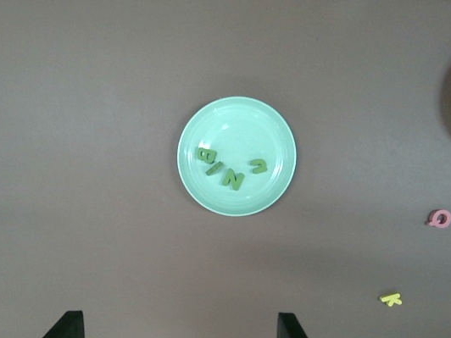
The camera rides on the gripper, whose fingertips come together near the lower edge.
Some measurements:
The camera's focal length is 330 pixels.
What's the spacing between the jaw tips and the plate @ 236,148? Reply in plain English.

Close to 44.4 cm.

